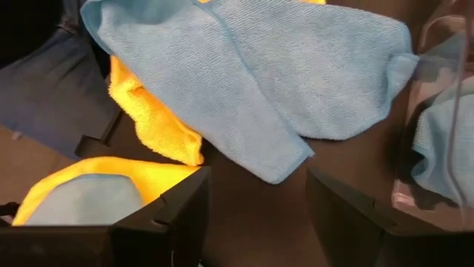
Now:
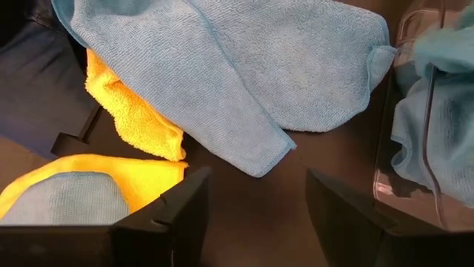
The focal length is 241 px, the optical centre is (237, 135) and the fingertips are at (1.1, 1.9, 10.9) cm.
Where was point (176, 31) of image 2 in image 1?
[198, 40]
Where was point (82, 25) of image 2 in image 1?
[109, 34]
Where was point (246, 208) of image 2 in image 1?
[261, 214]
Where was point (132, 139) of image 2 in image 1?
[152, 143]
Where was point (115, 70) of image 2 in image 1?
[138, 76]
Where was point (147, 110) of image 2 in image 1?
[168, 115]
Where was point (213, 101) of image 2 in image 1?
[232, 107]
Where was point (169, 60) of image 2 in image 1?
[191, 67]
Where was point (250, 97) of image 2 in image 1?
[268, 104]
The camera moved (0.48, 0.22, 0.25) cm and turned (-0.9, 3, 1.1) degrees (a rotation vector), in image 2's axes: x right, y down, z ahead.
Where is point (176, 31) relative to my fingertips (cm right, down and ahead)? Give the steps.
In image 1: (198, 40)
Lens distortion: small
Without the rotation = (198, 40) rotated by (0.9, -3, -1.1) degrees = (183, 36)
Shift in x = 183 - 176 = 7 px, too small to triangulate
Depth by eye ≈ 20.1 cm
Right of the camera = (x - centre x) × depth / focal length = (176 - 237) × 20.1 / 241 = -5.1 cm
Down from the camera = (y - centre y) × depth / focal length = (31 - 135) × 20.1 / 241 = -8.7 cm
Offset = (right, down, depth) - fingertips = (-5.1, -8.7, 20.1) - (1.1, 1.9, 10.9) = (-6.2, -10.6, 9.2) cm
Between the fingers? no
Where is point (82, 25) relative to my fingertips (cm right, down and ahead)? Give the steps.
In image 1: (109, 34)
Lens distortion: small
Without the rotation = (109, 34) rotated by (0.9, -3, -1.1) degrees = (89, 29)
Shift in x = 89 - 82 = 7 px, too small to triangulate
Depth by eye ≈ 20.3 cm
Right of the camera ≈ -13.3 cm
Down from the camera ≈ -9.3 cm
Offset = (right, down, depth) - fingertips = (-13.3, -9.3, 20.3) - (1.1, 1.9, 10.9) = (-14.4, -11.2, 9.4) cm
Between the fingers? no
